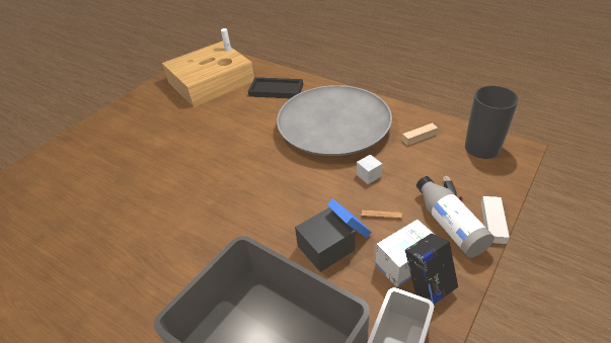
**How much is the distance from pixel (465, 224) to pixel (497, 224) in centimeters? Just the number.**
7.7

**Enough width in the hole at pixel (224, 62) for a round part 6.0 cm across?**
Nope

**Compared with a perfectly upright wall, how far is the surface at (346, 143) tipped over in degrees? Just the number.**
88

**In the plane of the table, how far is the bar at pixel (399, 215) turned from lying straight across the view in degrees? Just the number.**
9

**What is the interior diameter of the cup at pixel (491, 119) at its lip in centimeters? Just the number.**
7.4

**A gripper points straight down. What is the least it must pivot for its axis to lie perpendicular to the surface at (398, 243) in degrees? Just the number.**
0

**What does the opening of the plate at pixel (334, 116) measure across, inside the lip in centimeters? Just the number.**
24.3

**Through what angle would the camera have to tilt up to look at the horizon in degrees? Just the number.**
43

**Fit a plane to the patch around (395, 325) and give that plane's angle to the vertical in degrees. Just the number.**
90

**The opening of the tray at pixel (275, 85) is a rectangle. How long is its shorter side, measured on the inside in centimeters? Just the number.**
5.1

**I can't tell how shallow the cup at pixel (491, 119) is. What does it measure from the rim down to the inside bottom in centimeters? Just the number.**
11.6

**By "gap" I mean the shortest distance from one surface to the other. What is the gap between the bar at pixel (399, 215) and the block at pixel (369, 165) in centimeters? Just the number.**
7.3

